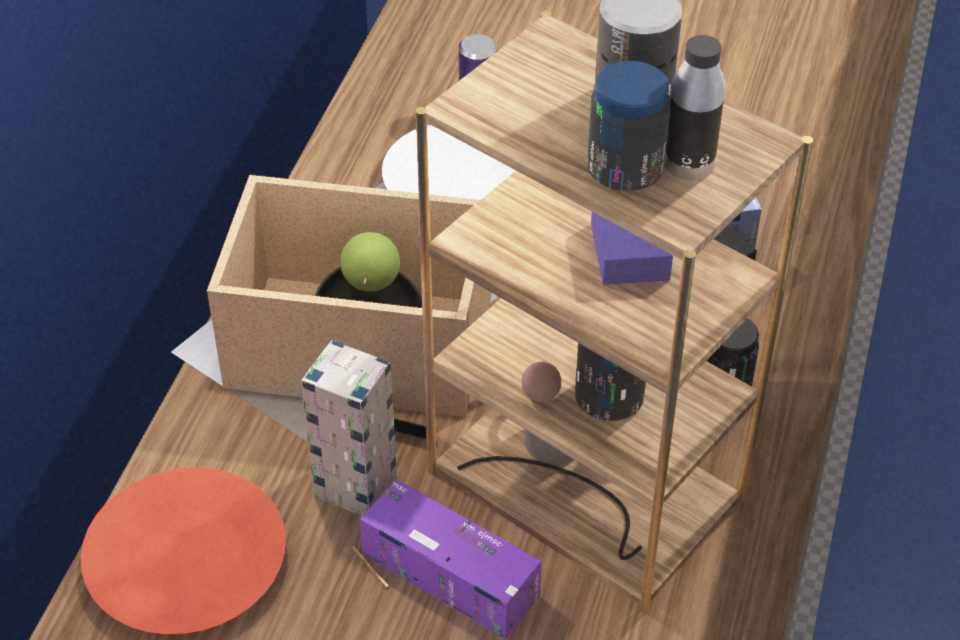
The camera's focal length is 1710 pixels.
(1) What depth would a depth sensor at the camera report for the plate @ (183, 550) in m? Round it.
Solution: Approx. 1.9 meters
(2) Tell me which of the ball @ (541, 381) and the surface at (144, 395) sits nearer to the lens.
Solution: The ball @ (541, 381)
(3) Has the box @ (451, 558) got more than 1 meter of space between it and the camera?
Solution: Yes
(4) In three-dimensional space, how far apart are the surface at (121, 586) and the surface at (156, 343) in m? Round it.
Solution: Approx. 1.0 meters
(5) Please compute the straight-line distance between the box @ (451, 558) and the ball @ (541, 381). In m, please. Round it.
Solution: Approx. 0.2 meters
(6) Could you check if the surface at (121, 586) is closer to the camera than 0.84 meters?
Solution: No
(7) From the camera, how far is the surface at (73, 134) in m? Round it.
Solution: Approx. 2.4 meters
